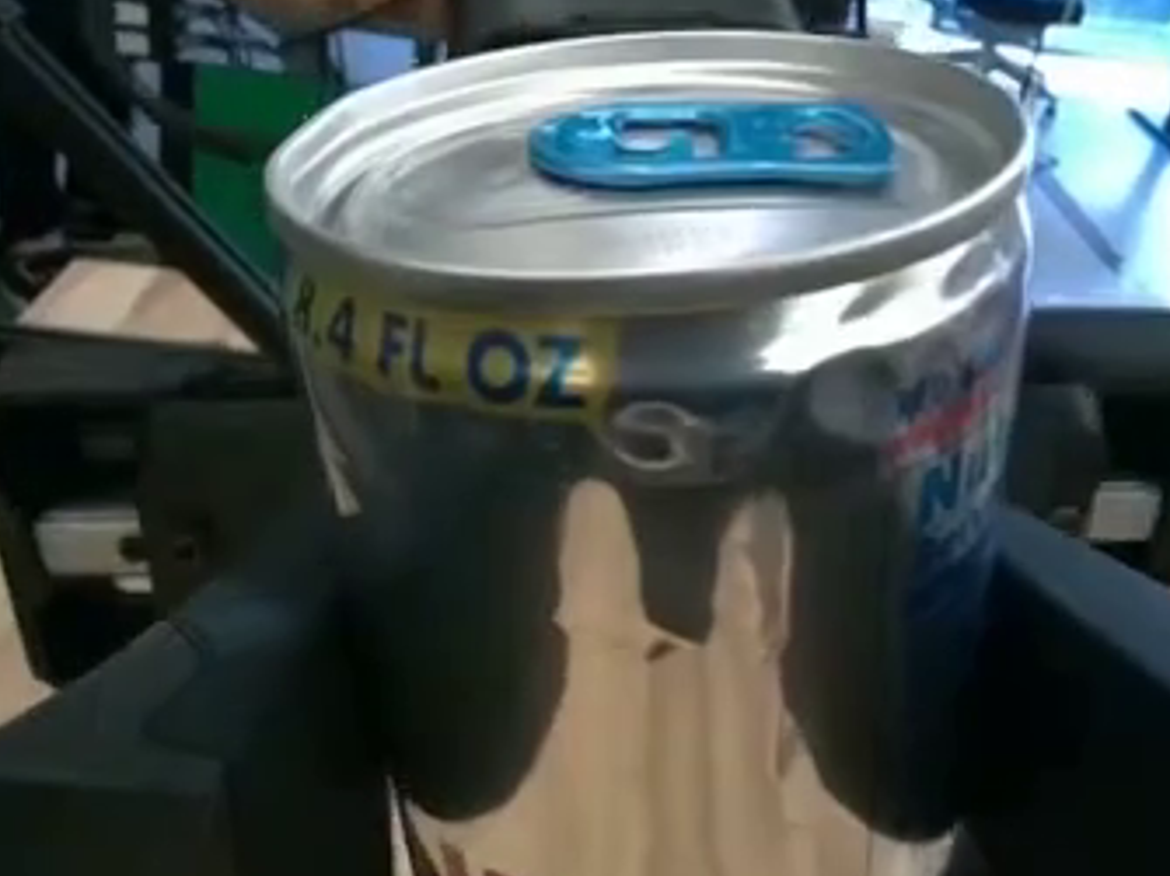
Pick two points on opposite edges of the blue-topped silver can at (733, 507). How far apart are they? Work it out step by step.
Actual size ≈ 4.3 cm
Edge pixels: (347, 507), (986, 507)
Size in the image = 986 - 347 = 639 px
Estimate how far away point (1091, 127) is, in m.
4.47
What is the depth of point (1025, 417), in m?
0.15
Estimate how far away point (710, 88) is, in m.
0.09
